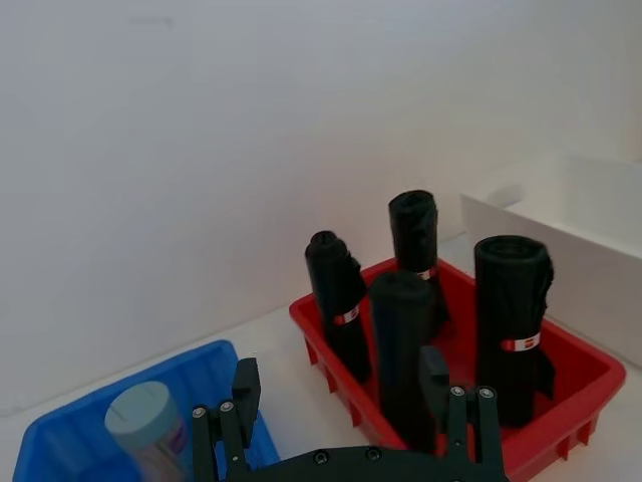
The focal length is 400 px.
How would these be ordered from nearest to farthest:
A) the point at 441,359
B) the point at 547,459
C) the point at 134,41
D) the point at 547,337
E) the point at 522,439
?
1. the point at 441,359
2. the point at 522,439
3. the point at 547,459
4. the point at 547,337
5. the point at 134,41

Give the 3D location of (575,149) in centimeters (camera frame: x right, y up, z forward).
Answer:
(43.0, 14.7, 66.8)

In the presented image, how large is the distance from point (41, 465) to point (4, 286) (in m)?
0.18

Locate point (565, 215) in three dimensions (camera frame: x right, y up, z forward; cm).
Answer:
(34.7, 2.8, 56.1)

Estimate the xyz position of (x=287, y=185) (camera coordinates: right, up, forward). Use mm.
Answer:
(-42, 59, 472)

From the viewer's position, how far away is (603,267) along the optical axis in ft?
1.12

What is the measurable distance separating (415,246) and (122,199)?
0.29 m

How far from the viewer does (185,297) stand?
468mm

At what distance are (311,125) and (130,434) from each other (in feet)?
1.14

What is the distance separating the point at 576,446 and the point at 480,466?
0.25 m

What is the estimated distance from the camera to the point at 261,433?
0.28 metres

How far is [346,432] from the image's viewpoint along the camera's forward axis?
35.1 centimetres

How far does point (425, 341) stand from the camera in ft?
0.84

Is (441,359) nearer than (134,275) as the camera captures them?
Yes

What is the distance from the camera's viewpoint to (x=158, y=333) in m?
0.47

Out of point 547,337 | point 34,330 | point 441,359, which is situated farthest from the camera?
point 34,330

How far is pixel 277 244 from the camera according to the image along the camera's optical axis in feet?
1.62

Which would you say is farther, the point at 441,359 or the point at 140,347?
the point at 140,347

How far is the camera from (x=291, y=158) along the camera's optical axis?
1.515 feet

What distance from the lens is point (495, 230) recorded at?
44.8cm

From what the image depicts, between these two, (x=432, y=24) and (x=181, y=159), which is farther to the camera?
(x=432, y=24)

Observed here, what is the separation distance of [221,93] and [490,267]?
0.31m

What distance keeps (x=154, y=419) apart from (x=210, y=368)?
89 millimetres
